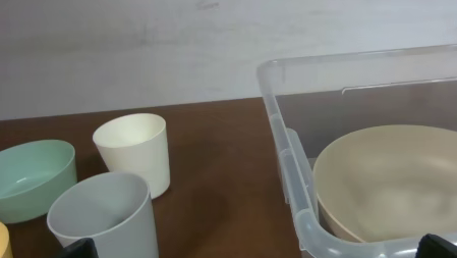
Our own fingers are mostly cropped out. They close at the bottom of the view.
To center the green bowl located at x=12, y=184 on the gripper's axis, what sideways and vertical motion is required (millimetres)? Go 315 millimetres to the left and 162 millimetres down.
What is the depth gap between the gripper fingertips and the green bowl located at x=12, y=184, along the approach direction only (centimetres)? Something like 27 centimetres.
